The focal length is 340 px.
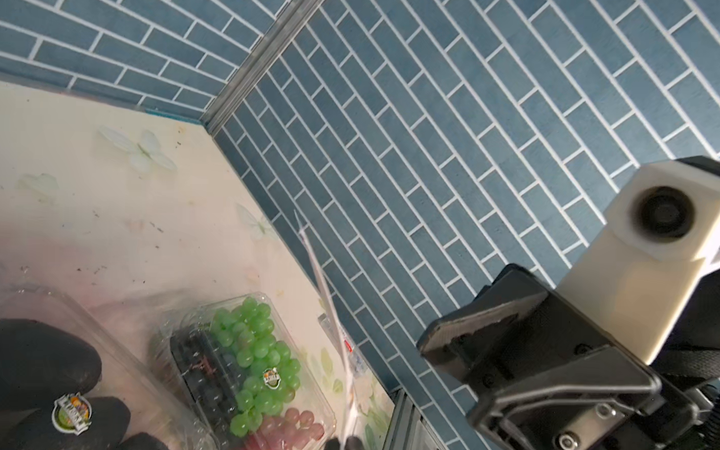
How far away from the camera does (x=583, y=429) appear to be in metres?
0.069

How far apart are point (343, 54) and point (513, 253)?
472 millimetres

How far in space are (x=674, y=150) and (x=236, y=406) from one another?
68.6 centimetres

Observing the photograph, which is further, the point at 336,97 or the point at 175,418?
the point at 336,97

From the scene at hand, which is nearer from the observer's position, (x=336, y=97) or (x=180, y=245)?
(x=180, y=245)

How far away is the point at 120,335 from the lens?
0.338 meters

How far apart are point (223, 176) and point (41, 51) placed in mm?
300

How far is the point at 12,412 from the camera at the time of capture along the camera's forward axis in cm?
20.5

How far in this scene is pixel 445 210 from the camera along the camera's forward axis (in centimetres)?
65.9

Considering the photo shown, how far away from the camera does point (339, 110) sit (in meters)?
0.694

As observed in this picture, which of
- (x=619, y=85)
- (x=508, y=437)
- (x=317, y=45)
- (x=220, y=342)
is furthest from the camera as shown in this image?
(x=317, y=45)

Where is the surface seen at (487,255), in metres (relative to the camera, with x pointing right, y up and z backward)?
(0.234, -0.057, -0.647)

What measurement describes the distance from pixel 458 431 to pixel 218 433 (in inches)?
22.62

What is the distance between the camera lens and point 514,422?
0.303ft

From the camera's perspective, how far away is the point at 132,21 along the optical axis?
0.494m

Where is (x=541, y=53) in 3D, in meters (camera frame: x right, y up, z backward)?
(0.288, 0.254, -0.582)

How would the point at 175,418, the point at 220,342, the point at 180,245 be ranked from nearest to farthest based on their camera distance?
1. the point at 175,418
2. the point at 220,342
3. the point at 180,245

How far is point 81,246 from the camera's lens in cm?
36.1

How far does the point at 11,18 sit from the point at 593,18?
0.777 meters

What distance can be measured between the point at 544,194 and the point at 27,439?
0.681 metres

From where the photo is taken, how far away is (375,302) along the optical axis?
725 mm

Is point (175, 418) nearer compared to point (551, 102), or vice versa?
point (175, 418)

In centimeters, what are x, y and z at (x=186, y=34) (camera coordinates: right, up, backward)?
(-28.8, 29.2, -57.2)
